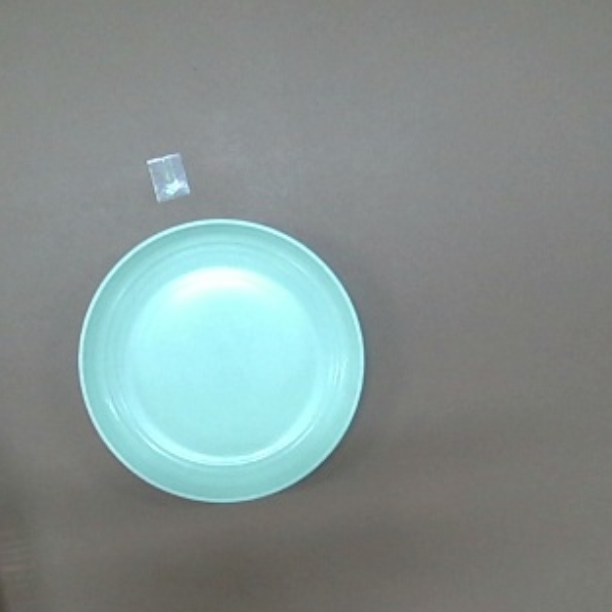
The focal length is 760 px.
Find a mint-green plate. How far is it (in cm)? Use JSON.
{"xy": [223, 349], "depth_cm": 54.5}
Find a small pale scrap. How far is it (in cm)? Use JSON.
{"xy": [167, 169], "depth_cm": 53.5}
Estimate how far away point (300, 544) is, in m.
0.567
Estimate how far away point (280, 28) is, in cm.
52.5
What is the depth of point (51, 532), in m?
0.565
